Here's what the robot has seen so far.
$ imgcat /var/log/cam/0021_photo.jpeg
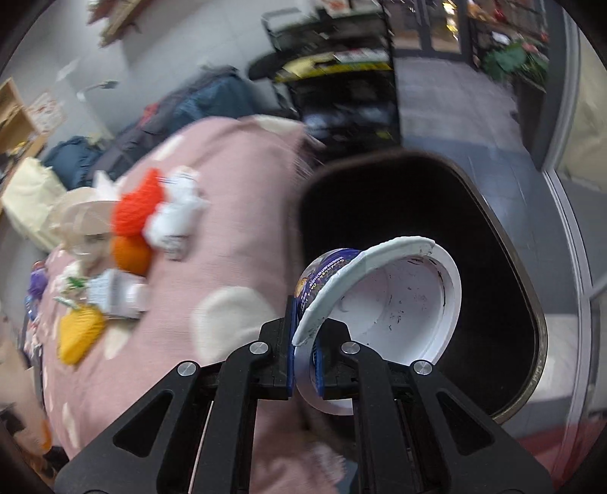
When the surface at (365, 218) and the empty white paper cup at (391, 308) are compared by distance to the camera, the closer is the empty white paper cup at (391, 308).
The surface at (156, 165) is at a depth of 311 millimeters.
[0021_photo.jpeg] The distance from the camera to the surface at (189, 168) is 246 millimeters.
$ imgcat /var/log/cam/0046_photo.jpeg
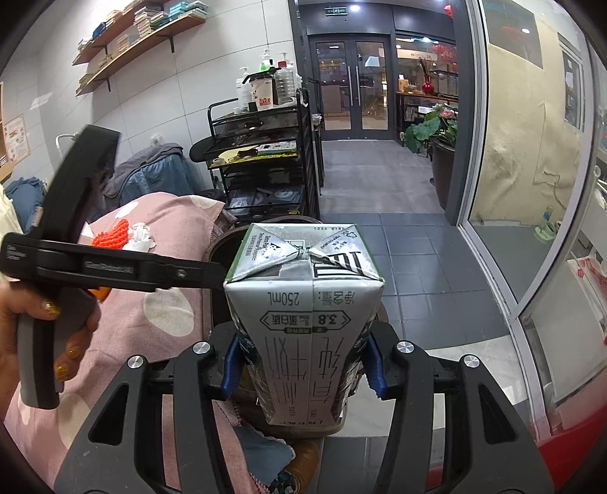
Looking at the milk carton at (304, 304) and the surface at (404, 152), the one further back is the surface at (404, 152).
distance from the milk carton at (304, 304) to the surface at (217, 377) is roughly 40 millimeters
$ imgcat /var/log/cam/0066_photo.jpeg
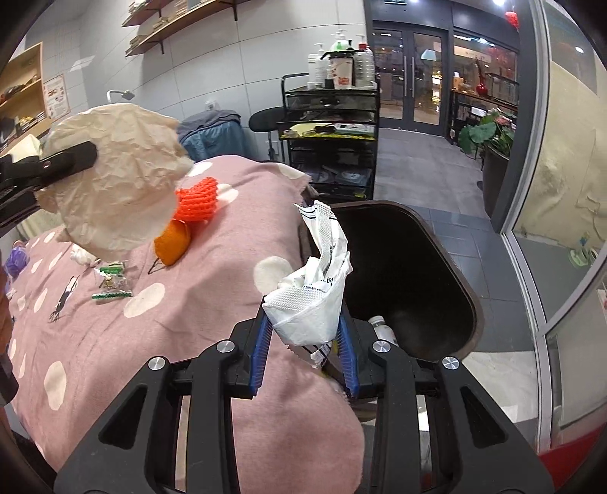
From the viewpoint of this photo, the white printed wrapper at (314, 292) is 100 millimeters away.
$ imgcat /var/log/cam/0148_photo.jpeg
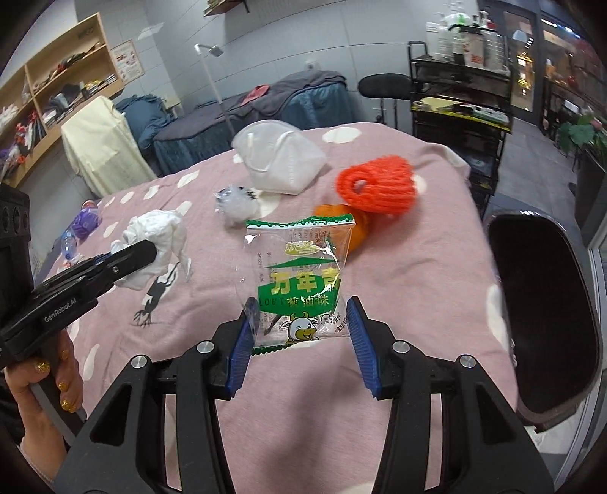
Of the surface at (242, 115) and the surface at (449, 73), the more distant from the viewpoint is the surface at (242, 115).
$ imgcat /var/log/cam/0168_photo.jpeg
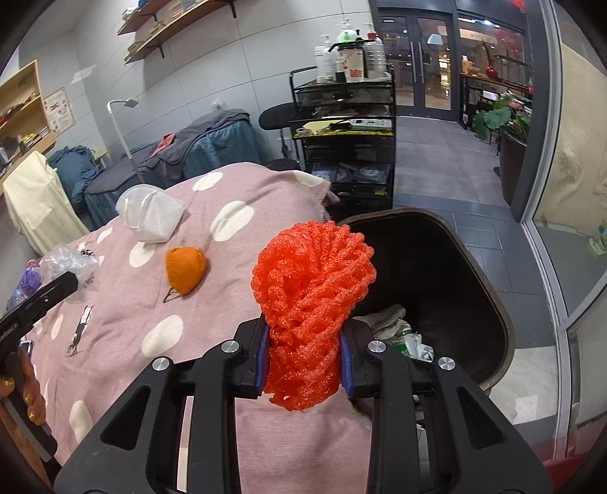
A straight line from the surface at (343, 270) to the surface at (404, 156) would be 2557 millimeters long.
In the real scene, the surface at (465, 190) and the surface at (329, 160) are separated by 1504 millimeters, point to point.
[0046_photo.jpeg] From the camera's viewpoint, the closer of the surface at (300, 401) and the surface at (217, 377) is the surface at (217, 377).
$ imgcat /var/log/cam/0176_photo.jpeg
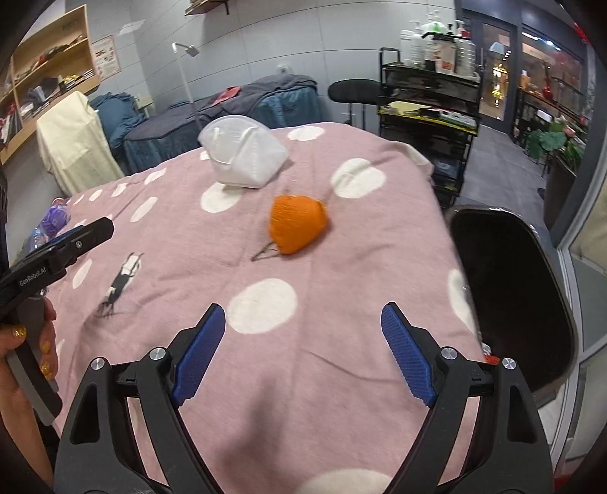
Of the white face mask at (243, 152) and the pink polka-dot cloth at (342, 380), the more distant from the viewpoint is the white face mask.
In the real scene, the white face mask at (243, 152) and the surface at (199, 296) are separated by 190 millimeters, point to point.
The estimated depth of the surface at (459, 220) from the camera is 305 millimeters.
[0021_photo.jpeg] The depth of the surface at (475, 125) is 1340 millimeters.
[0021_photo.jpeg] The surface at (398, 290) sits 131 millimeters from the camera.
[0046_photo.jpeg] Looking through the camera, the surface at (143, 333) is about 179 millimeters away.
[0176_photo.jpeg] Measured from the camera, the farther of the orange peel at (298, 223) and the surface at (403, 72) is the surface at (403, 72).
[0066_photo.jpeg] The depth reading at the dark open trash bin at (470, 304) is 236 millimeters.
